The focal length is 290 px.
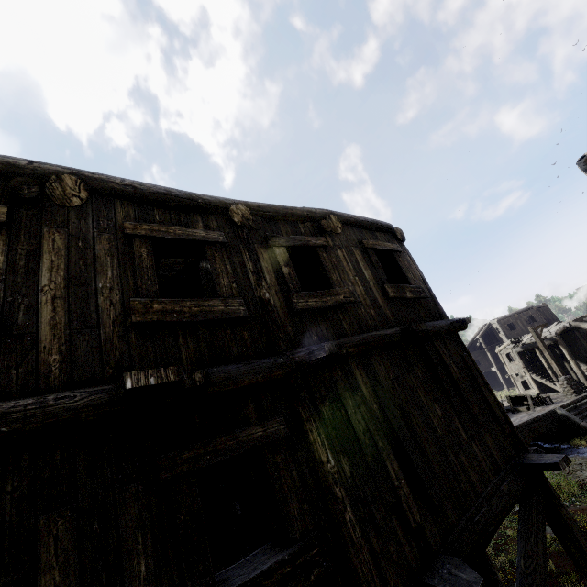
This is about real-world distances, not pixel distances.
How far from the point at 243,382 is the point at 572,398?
79.4 feet

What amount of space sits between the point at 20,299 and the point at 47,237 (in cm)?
79

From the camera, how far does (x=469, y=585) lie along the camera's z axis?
294cm

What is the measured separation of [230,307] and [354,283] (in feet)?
8.72

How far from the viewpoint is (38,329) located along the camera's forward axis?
8.86 feet

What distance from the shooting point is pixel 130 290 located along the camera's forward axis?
334 cm

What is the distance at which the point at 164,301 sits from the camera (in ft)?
11.1

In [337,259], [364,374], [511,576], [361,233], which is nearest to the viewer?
[364,374]

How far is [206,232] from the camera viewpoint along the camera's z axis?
427 centimetres

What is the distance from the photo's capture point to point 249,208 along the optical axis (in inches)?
198

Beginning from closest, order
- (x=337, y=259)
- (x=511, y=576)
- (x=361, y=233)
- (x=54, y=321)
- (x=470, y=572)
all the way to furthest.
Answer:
(x=54, y=321) < (x=470, y=572) < (x=337, y=259) < (x=361, y=233) < (x=511, y=576)

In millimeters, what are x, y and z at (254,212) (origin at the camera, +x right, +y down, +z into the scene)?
(-675, -1405, 5082)

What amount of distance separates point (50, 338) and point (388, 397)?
13.8 ft

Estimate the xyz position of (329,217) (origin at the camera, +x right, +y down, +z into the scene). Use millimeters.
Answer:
(754, -1575, 6109)

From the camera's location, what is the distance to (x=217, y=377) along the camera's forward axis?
10.4 feet

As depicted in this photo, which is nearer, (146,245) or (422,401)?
(146,245)

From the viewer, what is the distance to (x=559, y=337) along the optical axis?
82.9 feet

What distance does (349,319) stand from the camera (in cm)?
496

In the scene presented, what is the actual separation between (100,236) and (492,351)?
49575 mm

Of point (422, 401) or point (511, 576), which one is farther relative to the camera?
point (511, 576)

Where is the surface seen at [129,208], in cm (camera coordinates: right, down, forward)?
(-220, -114, 394)

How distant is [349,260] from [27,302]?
4.82 m

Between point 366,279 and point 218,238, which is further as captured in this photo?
point 366,279
